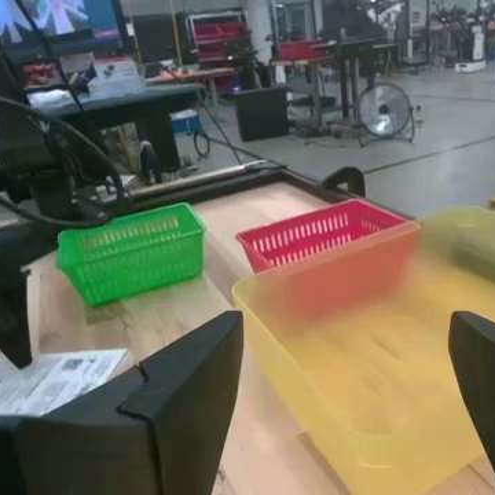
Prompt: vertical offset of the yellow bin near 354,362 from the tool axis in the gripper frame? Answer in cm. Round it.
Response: Move the gripper 15 cm down.

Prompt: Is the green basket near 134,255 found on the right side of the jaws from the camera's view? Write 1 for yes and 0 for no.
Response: 0

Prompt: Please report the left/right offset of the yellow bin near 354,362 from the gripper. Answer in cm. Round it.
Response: Around 3 cm right.

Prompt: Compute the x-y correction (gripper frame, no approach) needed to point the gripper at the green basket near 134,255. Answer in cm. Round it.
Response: You'd move 19 cm left and 11 cm down.

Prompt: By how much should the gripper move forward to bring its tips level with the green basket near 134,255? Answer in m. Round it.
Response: Looks like 0.34 m.

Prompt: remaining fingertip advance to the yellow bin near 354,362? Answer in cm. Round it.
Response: Estimated 20 cm.

